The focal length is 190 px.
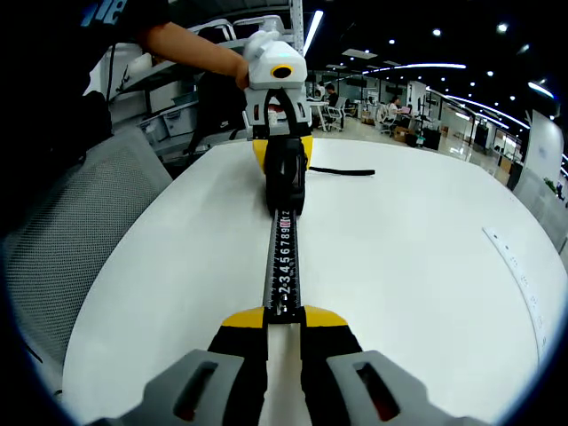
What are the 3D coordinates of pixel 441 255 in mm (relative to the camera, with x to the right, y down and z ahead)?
(182, 42, 164)

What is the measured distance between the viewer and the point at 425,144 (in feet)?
11.461

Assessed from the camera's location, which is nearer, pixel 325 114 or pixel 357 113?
pixel 325 114

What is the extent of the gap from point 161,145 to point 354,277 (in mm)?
1502

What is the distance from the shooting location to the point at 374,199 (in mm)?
259

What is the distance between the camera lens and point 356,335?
0.375 feet

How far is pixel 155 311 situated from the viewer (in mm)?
125

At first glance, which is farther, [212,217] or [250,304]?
[212,217]

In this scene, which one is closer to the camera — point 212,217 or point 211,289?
point 211,289

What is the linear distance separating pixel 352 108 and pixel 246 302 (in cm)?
663.3

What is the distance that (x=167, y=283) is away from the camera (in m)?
0.151

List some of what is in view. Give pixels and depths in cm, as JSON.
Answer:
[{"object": "blade", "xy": [283, 263], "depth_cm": 15.5}, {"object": "case", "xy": [286, 182], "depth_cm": 20.2}]

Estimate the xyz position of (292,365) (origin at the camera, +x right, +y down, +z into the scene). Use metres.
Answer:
(0.003, 0.099, 0.100)

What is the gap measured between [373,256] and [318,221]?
0.256 feet

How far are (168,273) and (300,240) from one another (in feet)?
0.478

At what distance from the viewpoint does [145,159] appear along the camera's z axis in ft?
0.941

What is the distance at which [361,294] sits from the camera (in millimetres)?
143

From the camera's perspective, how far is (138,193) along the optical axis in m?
0.266
